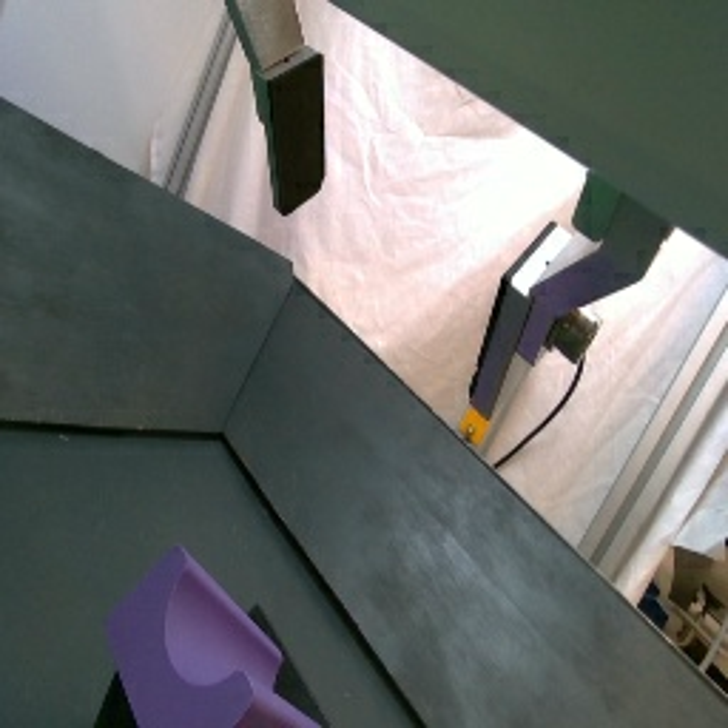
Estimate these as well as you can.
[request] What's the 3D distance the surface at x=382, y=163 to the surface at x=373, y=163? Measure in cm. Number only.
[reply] 1.5
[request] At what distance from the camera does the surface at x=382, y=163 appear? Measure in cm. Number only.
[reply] 72.5
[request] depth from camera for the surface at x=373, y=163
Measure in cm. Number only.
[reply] 72.9
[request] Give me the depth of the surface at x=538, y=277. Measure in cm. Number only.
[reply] 10.2
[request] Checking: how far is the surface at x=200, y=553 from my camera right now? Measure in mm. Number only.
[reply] 380
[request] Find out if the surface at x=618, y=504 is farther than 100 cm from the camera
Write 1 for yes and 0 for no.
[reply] 0
